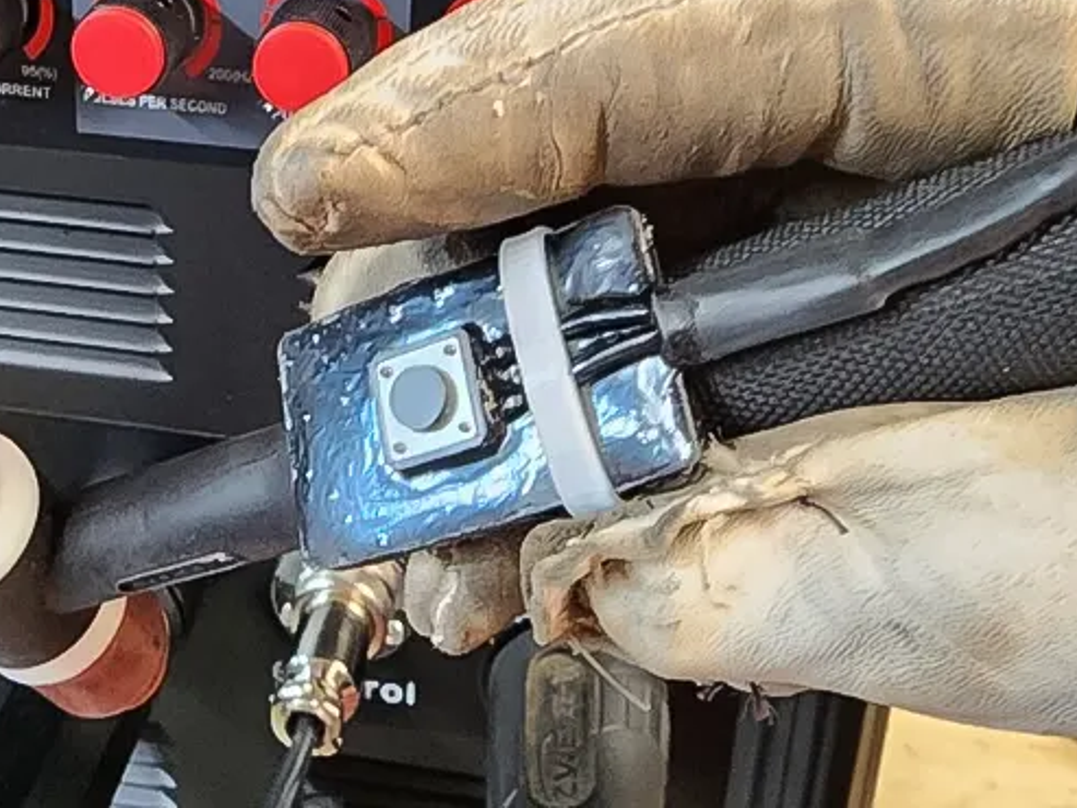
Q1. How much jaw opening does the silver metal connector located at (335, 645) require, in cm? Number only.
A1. 2.1

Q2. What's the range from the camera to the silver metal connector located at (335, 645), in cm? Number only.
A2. 57.7

